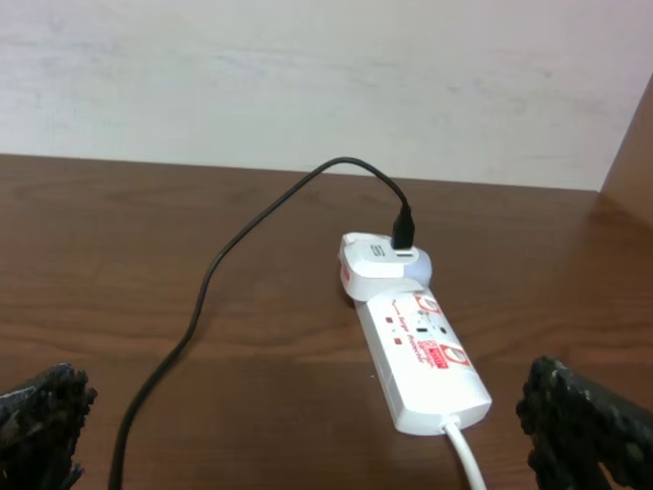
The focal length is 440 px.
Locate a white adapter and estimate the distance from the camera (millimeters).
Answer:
[373, 262], 347 millimeters

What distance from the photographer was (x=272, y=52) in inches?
21.17

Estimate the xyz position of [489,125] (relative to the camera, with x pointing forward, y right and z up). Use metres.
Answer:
(0.633, 0.226, 0.167)

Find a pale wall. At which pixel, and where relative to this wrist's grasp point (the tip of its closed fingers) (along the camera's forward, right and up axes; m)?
[270, 68], offset (0.452, -0.064, 0.255)

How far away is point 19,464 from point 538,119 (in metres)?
0.700

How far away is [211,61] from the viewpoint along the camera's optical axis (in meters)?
0.531

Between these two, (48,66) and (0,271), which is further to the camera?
(48,66)

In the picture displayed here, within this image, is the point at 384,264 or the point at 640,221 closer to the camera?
the point at 384,264

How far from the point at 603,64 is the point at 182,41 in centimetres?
54.9

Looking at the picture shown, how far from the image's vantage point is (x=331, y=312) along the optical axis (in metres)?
0.374

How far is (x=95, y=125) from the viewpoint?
1.785ft

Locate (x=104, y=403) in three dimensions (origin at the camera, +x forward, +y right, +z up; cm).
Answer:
(26.6, -13.9, -9.9)

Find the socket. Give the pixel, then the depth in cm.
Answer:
(421, 346), 31.3 cm

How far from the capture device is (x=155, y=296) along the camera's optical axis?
0.358 m

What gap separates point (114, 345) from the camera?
1.009 ft

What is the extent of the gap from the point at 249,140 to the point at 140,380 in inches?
15.05

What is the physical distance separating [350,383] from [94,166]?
0.445 metres

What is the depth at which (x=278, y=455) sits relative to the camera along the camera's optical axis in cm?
25.6

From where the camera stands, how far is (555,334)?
0.393 metres

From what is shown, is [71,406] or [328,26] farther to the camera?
[328,26]

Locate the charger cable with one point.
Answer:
(212,264)
